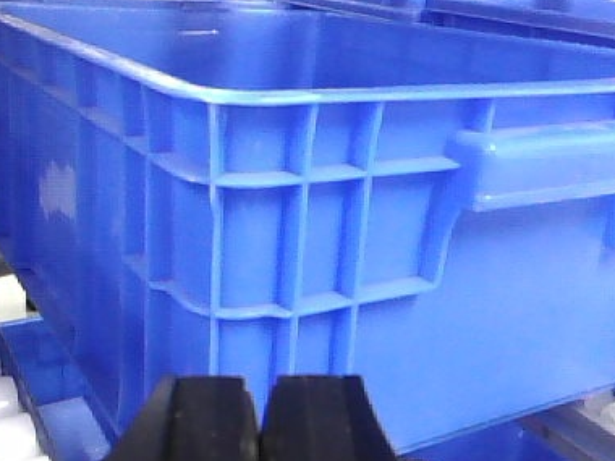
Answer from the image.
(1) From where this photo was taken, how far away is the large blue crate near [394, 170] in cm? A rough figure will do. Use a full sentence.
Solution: The camera is separated from the large blue crate near [394, 170] by 29 cm.
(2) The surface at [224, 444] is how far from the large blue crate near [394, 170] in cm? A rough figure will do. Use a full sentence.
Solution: Taking depth into account, the large blue crate near [394, 170] and the surface at [224, 444] are 21 cm apart.
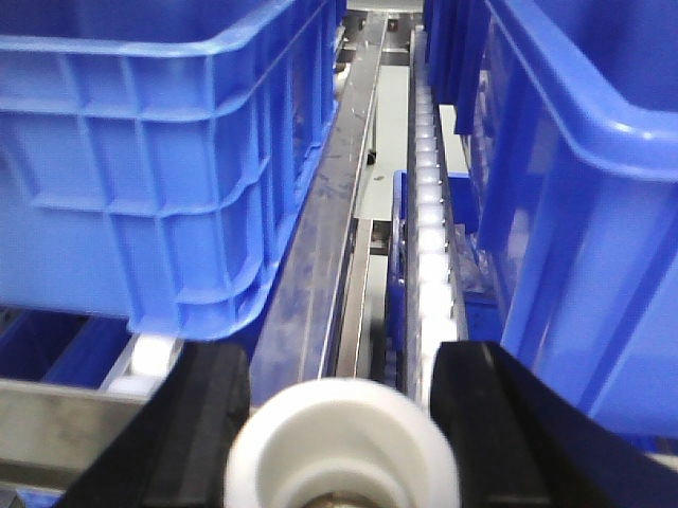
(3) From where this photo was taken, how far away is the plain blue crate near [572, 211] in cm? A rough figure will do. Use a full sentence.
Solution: The camera is separated from the plain blue crate near [572, 211] by 20 cm.
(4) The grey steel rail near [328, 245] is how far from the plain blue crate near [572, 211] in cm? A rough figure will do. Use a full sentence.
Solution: Taking depth into account, the plain blue crate near [572, 211] and the grey steel rail near [328, 245] are 20 cm apart.
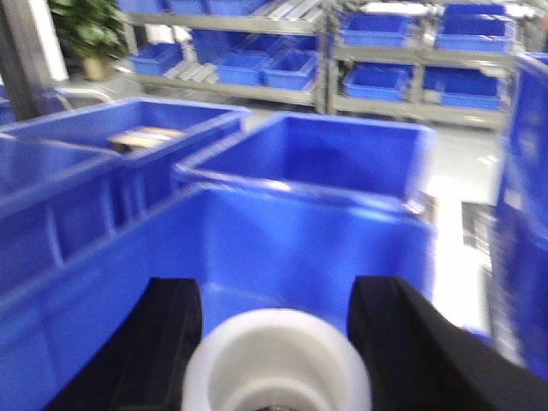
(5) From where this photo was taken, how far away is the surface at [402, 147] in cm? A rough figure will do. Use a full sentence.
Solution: The camera is separated from the surface at [402, 147] by 88 cm.
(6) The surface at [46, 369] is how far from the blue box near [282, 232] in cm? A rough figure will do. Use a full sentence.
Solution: Taking depth into account, the blue box near [282, 232] and the surface at [46, 369] are 30 cm apart.
